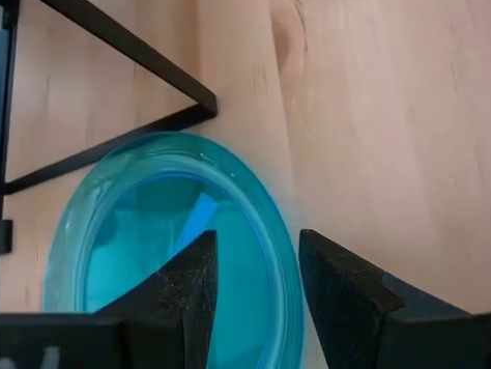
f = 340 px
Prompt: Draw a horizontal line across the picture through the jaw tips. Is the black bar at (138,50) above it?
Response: yes

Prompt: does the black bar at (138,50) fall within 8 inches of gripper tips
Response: yes

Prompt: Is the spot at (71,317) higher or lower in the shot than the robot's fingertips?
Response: lower

